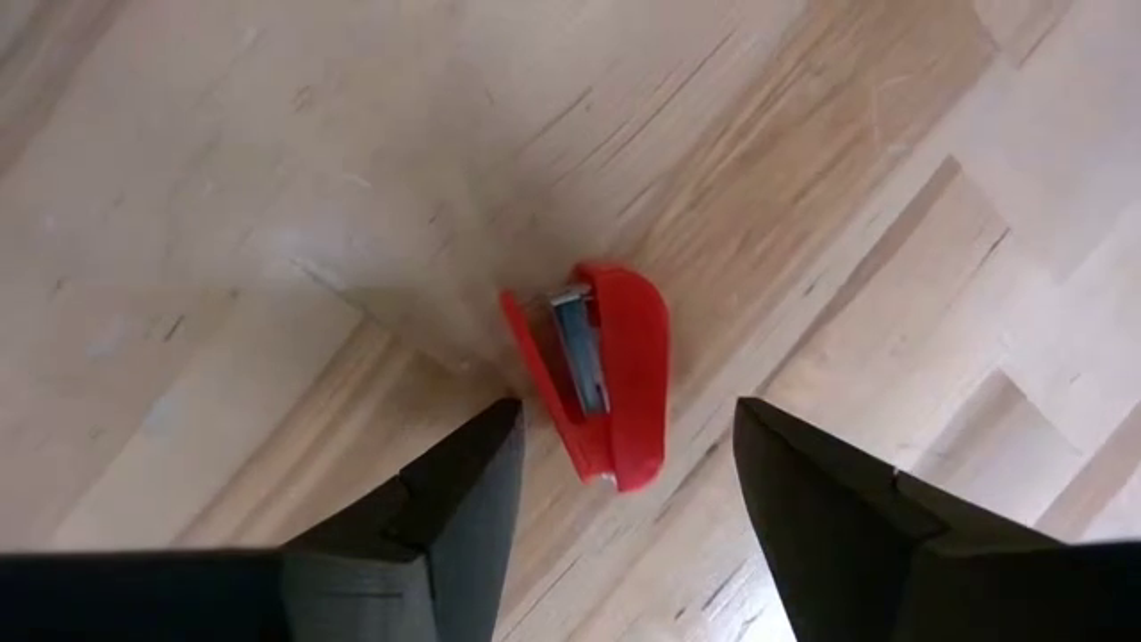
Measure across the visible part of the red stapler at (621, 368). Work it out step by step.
Physical size ≈ 2.3 cm
Endpoints: (543, 402), (666, 349)
Size in the image = √((666 − 543)² + (402 − 349)²) = 134 px
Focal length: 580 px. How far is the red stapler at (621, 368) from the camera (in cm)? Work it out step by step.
Depth = focal length × physical size ÷ size in the image = 580 × 2.3 ÷ 134 = 10.0 cm
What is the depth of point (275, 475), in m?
0.101
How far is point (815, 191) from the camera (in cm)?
11.3
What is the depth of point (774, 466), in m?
0.087
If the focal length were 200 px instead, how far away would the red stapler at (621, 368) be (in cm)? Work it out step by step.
Depth = focal length × physical size ÷ size in the image = 200 × 2.3 ÷ 134 = 3.4 cm
